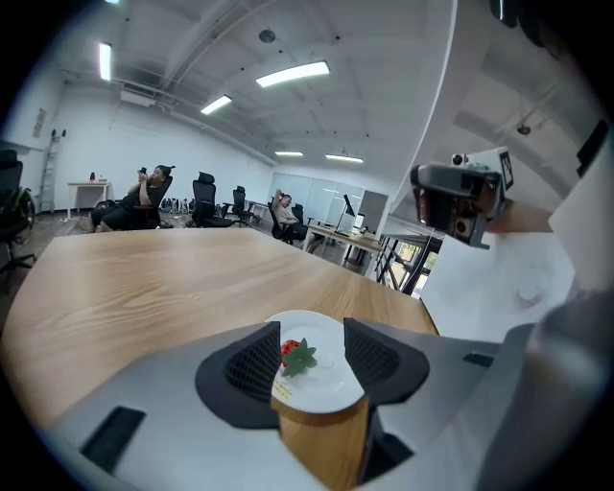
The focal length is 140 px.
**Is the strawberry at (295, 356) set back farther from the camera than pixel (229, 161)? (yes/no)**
No

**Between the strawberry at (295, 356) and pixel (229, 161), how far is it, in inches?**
247.3 inches

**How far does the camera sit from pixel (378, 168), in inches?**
185.8 inches

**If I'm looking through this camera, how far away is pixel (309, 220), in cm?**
487.0 centimetres

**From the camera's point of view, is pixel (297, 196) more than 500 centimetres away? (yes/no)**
Yes

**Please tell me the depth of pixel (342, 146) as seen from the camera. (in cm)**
454.8 centimetres

